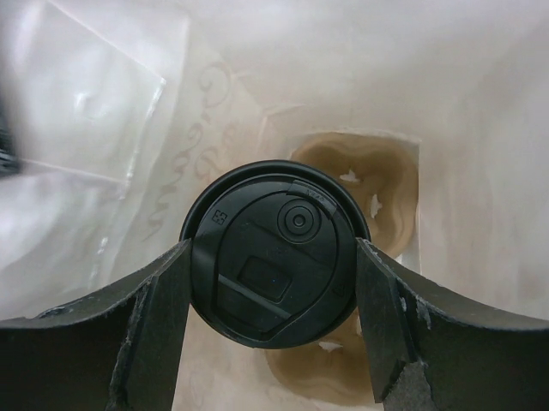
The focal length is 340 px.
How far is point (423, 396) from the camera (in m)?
0.080
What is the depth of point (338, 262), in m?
0.142
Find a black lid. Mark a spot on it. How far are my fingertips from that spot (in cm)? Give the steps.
Where the fingertips would meet: pixel (275, 248), depth ≈ 14.9 cm
Black lid: pixel (273, 229), depth ≈ 14.2 cm
Ahead = object depth - fingertip depth = 14.2 - 14.9 = -0.7 cm
Right of the fingertips ≈ -0.1 cm
Down from the fingertips ≈ -0.9 cm
Total distance = √(ahead² + right² + down²) = √((-0.7)² + (-0.1)² + (-0.9)²) = 1.1 cm
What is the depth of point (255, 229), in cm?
14.2
